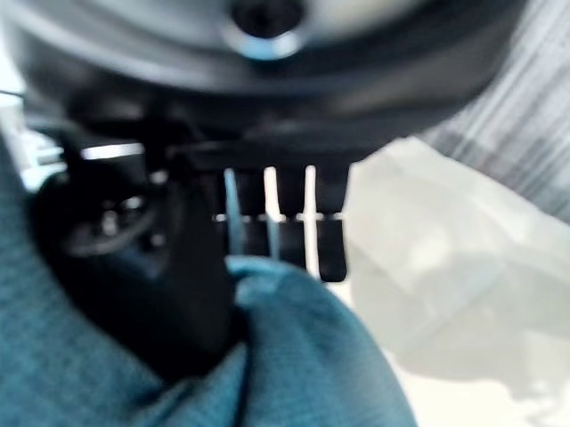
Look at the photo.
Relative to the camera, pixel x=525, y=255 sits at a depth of 34.0 cm.
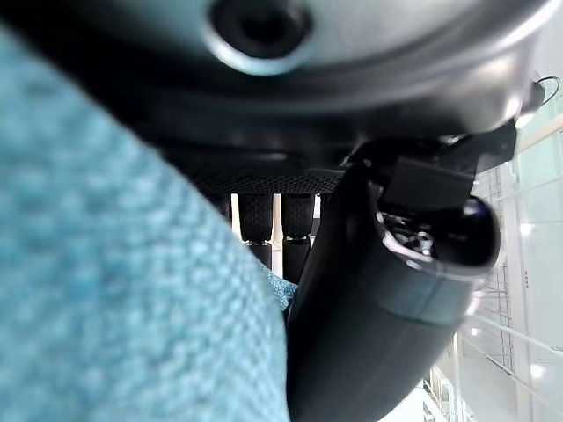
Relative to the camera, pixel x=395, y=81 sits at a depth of 4.7 cm.
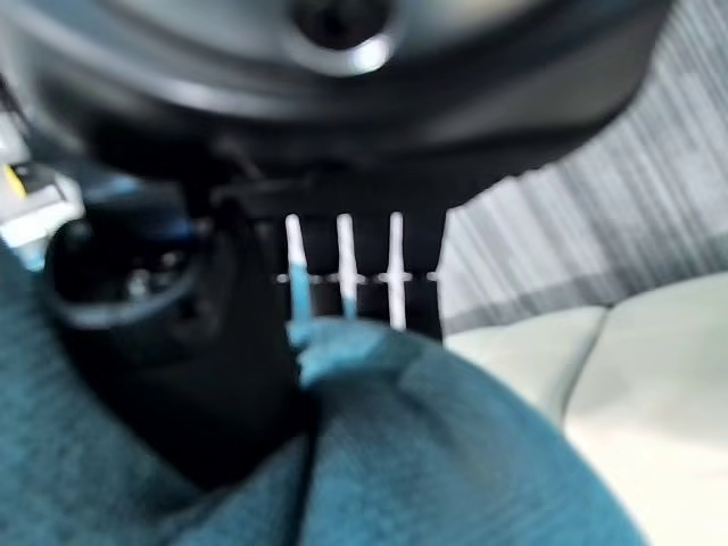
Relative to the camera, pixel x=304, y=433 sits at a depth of 7.1 cm.
